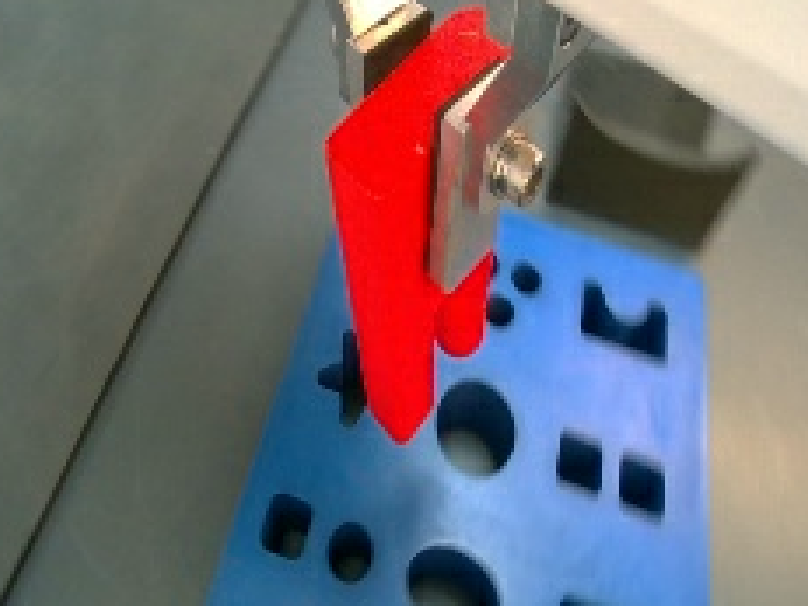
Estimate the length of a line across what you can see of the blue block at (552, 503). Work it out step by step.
True span ≈ 22.3 cm
Endpoints: (275, 411), (704, 554)
Span in pixels = √((704 − 275)² + (554 − 411)²) = 452 px
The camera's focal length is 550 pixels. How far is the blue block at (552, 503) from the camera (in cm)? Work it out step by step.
Depth = focal length × true span / span in pixels = 550 × 22.3 / 452 = 27.1 cm
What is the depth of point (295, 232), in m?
0.403
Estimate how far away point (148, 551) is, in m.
0.310
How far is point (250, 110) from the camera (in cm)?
45.4
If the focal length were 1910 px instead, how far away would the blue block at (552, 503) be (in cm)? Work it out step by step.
Depth = focal length × true span / span in pixels = 1910 × 22.3 / 452 = 94.2 cm
